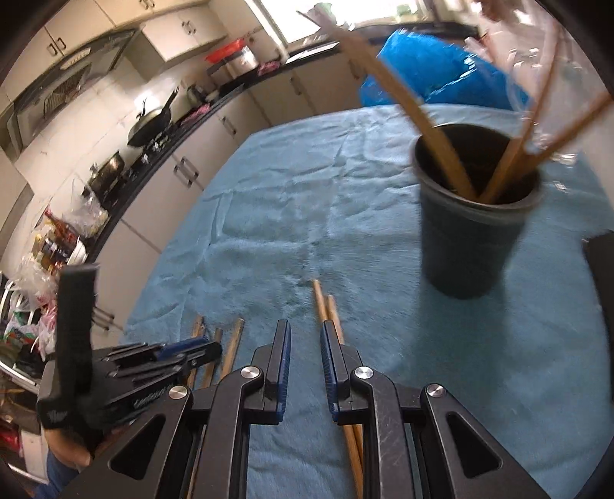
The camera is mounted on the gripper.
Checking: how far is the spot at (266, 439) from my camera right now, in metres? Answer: 0.150
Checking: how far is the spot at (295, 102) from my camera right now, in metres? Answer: 1.238
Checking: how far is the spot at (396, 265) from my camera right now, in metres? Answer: 0.188
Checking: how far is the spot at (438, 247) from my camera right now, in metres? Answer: 0.126
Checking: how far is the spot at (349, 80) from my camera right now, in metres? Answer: 0.998
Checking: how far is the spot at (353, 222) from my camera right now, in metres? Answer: 0.232
